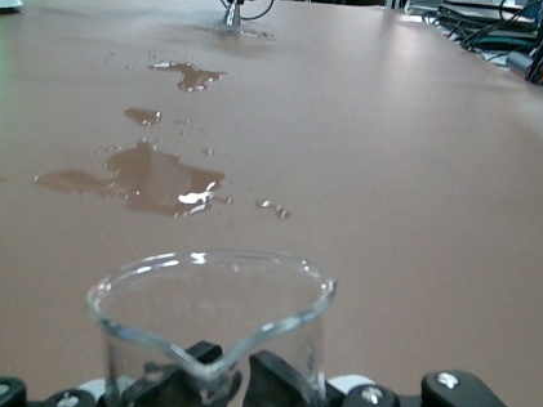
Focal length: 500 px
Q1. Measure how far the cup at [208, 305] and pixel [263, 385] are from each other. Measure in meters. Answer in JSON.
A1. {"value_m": 0.044}

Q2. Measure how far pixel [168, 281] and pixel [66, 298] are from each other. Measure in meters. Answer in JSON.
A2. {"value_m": 0.136}

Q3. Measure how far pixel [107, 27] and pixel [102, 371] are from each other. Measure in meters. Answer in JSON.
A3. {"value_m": 0.859}

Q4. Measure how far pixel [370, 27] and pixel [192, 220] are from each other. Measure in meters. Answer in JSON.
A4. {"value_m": 1.034}

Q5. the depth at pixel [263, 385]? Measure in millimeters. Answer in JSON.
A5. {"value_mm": 109}

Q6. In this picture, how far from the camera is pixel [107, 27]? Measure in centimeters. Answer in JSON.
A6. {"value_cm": 93.8}

